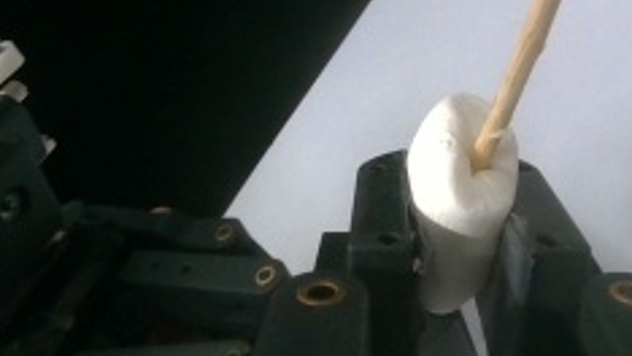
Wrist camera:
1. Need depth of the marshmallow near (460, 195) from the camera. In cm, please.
8.6 cm
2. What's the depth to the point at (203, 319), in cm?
14.7 cm
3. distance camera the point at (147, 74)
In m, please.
0.947 m
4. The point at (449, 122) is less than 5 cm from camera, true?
No
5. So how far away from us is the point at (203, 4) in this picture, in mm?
910 mm
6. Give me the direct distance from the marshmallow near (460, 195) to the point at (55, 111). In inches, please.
38.3 in
